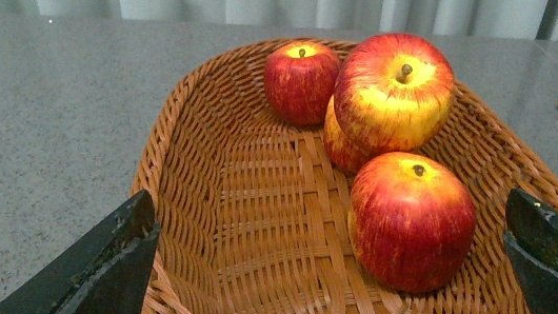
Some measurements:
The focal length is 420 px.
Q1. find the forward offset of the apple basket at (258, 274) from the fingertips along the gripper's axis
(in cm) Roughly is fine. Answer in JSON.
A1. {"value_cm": 9}

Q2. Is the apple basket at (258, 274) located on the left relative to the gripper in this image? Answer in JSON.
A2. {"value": true}

